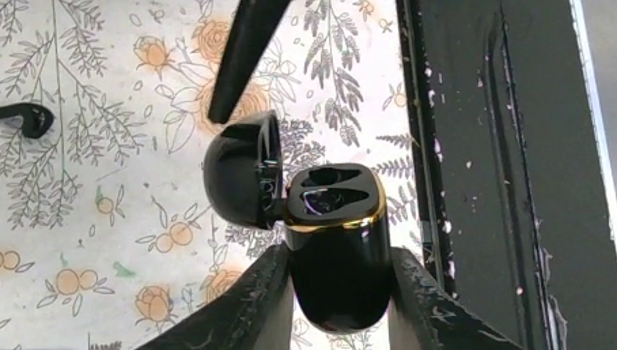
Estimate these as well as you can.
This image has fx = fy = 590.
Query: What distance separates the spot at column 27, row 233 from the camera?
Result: About 0.306m
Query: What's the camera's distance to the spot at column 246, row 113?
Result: About 0.344m
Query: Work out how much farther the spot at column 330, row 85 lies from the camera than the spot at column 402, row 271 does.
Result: About 0.238m
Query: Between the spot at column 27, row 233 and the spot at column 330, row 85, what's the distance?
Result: About 0.186m
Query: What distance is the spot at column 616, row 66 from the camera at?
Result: About 0.406m
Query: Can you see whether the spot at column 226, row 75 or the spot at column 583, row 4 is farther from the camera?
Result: The spot at column 583, row 4
